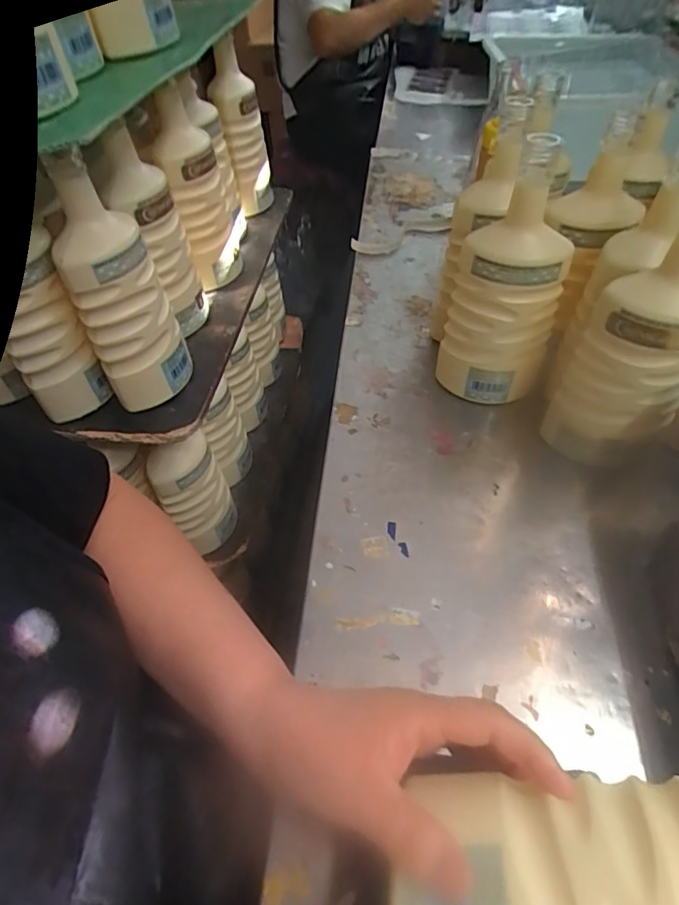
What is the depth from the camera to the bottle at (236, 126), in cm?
72.0
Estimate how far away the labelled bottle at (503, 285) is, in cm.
52.0
